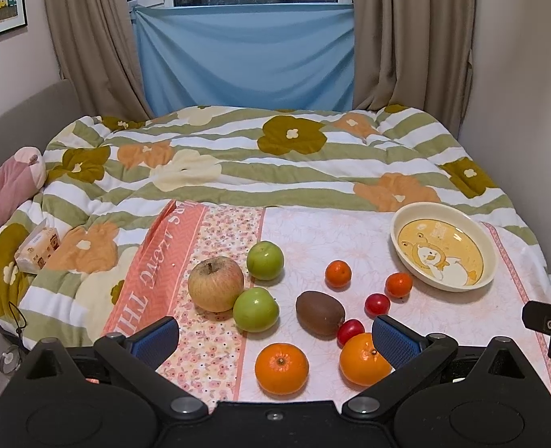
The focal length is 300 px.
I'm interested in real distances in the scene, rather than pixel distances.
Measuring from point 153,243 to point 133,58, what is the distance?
134.3 centimetres

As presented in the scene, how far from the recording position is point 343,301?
39.3cm

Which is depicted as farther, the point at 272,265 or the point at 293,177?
the point at 293,177

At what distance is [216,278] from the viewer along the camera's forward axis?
1.157 feet

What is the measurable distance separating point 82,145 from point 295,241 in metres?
1.123

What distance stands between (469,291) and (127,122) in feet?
5.437

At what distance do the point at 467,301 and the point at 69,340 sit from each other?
82.3 centimetres

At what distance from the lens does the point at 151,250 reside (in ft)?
1.422

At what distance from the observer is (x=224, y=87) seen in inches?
59.90

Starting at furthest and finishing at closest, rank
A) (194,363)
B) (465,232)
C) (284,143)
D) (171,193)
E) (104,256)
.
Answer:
(284,143) > (171,193) > (104,256) > (465,232) > (194,363)

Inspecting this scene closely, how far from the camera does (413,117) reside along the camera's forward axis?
3.841 ft

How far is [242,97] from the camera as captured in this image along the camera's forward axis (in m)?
1.563

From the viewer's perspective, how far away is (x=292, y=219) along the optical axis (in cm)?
52.9

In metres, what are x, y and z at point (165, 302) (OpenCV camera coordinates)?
(-0.156, 0.109, 0.394)

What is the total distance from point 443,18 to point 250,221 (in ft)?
4.680

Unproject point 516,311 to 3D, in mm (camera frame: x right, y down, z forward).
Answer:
(388, 129, 350)

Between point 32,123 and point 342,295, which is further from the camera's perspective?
point 32,123

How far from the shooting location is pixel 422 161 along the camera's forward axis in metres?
0.965

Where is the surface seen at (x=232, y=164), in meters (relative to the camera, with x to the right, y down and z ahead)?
(-0.142, -0.199, 0.986)

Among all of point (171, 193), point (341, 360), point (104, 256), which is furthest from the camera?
point (171, 193)

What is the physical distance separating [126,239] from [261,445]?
863 millimetres

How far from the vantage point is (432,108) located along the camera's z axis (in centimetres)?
138.4
